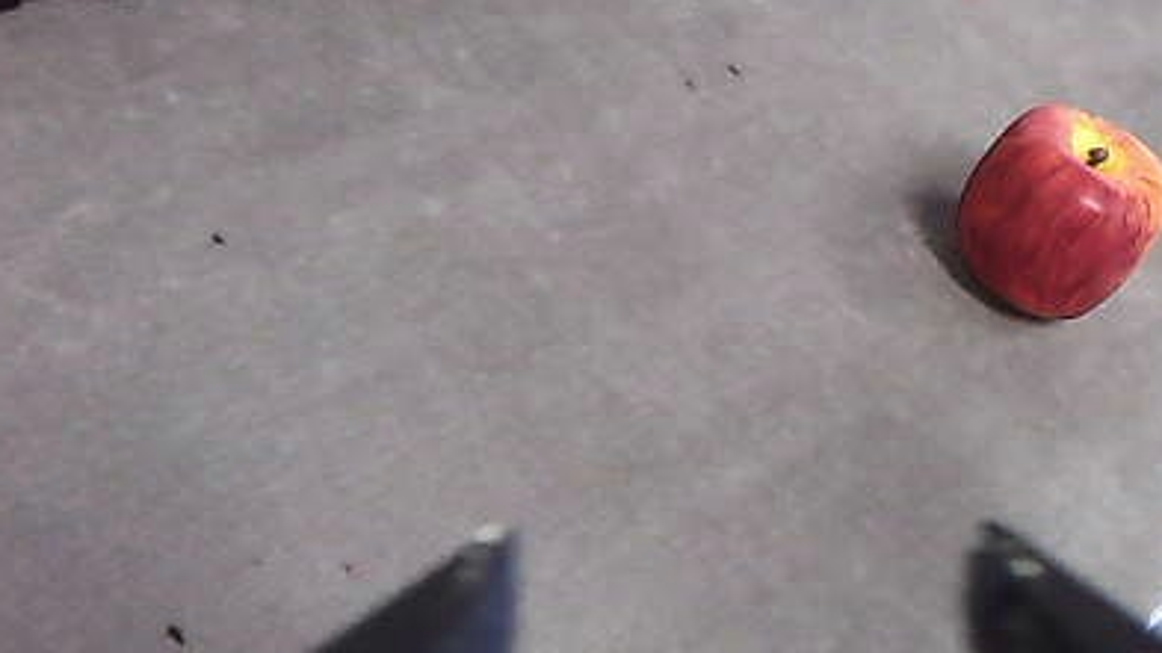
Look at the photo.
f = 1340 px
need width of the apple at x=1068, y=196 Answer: 68 millimetres
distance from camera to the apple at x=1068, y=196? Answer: 468 millimetres
